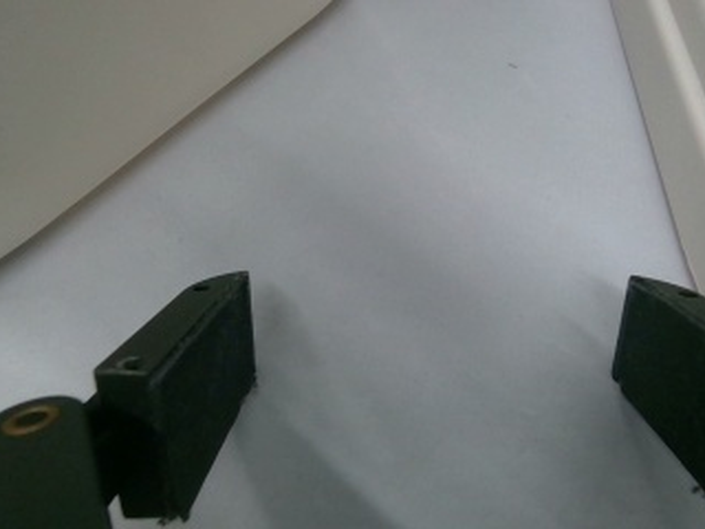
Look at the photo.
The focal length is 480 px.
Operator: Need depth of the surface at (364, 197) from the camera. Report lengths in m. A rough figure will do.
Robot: 0.13
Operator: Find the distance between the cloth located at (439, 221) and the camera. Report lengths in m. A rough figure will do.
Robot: 0.12
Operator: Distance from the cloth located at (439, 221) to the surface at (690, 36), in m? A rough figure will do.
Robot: 0.08
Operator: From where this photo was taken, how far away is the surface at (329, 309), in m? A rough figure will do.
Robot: 0.11
